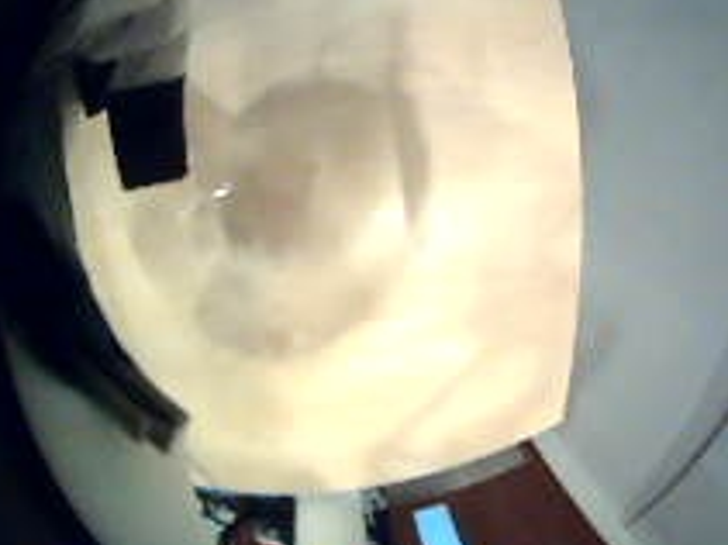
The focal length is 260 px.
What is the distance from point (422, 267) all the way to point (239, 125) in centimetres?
17.1

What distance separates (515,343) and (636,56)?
2.002ft

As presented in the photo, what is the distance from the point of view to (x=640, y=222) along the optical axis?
333mm

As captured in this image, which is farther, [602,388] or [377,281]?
[602,388]

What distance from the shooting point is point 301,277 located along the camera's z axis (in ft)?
0.667

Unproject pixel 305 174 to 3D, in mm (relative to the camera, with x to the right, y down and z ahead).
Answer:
(-44, -66, 180)

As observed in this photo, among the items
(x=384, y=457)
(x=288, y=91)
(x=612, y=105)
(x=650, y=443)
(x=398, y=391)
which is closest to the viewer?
(x=288, y=91)

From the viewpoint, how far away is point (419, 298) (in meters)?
0.205

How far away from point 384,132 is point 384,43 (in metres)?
0.068

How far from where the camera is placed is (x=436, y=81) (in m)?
0.152

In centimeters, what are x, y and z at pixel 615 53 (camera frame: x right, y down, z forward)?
(48.4, -47.5, 24.3)

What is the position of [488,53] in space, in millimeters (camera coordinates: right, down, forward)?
(80, -168, 139)

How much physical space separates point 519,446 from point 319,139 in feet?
6.288

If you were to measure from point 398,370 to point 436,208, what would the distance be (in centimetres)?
14.5

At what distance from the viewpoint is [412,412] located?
24.8 cm

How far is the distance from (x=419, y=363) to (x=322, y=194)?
0.530 ft

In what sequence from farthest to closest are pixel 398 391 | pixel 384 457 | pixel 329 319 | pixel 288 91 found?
pixel 384 457 → pixel 398 391 → pixel 329 319 → pixel 288 91

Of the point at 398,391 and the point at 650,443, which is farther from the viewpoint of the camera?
the point at 650,443

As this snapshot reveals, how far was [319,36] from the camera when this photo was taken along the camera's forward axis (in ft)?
0.480

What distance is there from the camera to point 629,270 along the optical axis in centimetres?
39.5

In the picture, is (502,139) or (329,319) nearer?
(502,139)

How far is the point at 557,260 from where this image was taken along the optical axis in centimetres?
19.2

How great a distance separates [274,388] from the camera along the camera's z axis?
0.783 feet
